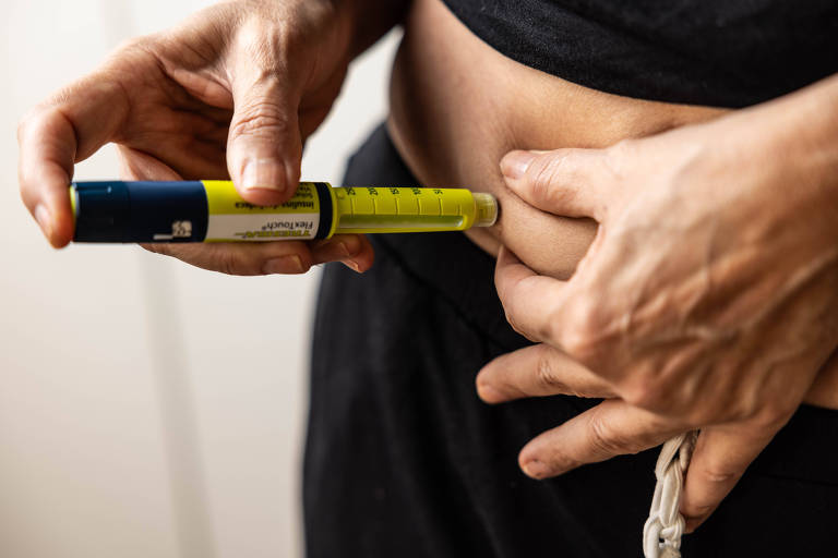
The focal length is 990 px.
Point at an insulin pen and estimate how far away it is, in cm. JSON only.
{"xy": [266, 222], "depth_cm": 33.2}
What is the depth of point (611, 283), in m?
0.305
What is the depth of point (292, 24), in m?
0.386
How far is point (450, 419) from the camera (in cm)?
43.3
